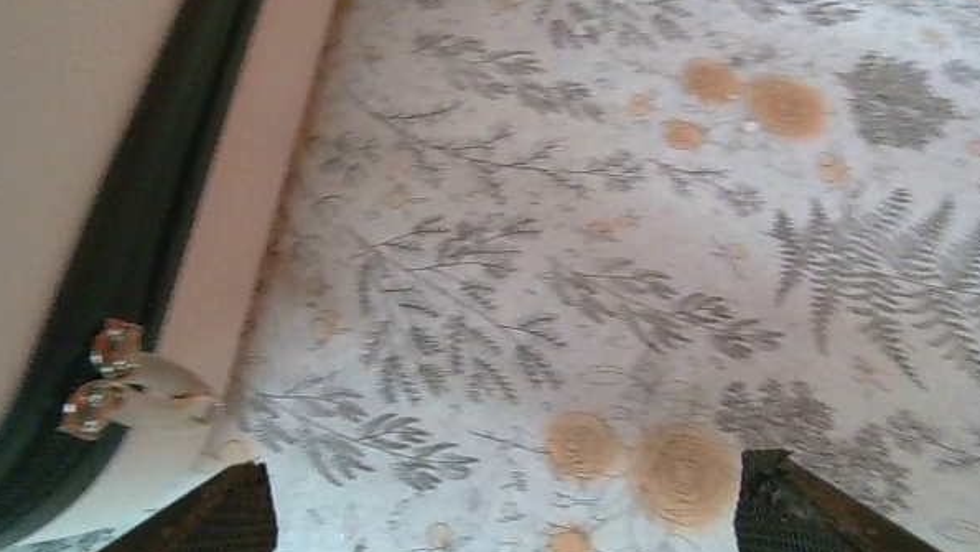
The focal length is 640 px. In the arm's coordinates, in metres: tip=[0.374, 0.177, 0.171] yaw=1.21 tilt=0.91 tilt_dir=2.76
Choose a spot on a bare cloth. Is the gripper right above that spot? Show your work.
Bare cloth: at (623, 287)
Where the gripper would land: (493, 544)
Gap right in the image: about 0.058 m
Gap up in the image: about 0.105 m
Image right, in the arm's axes = (cos(yaw), sin(yaw)) = (cos(1.21), sin(1.21)) = (0.353, 0.936)
Image up, in the arm's axes = (-sin(yaw), cos(yaw)) = (-0.936, 0.353)
Move = gap right * image right + gap up * image up = 0.058 * (0.353, 0.936) + 0.105 * (-0.936, 0.353) = (-0.078, 0.091) m
New position = tip + move = (0.374, 0.177) + (-0.078, 0.091) = (0.296, 0.268) m
Distance to move = sqrt((-0.078)^2 + 0.091^2) = 0.120 m
Lined up (within 0.02 m)? 0.120 >= 0.02, so no
